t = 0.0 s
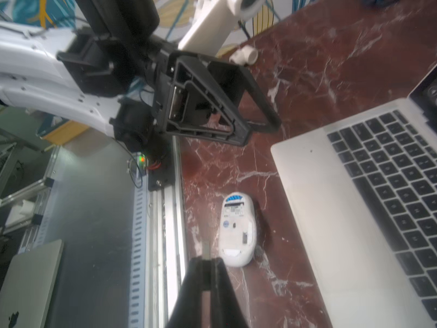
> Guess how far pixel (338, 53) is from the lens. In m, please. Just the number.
0.402
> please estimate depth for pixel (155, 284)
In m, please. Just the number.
0.338
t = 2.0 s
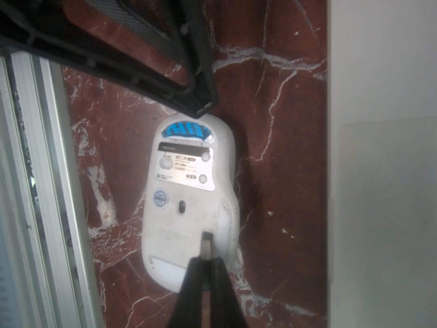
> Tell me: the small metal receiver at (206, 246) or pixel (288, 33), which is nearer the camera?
small metal receiver at (206, 246)
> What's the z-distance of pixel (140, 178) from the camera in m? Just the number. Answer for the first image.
0.468
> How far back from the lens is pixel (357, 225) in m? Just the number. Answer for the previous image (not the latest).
0.266
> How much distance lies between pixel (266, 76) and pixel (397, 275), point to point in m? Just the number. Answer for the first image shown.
0.399
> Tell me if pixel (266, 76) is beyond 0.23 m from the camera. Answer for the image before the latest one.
Yep
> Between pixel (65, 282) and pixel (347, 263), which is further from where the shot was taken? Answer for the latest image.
pixel (65, 282)
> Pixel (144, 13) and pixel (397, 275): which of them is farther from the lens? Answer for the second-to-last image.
pixel (397, 275)
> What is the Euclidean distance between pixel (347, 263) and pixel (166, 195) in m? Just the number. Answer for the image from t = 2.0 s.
0.123
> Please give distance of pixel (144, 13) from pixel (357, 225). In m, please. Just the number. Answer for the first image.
0.353
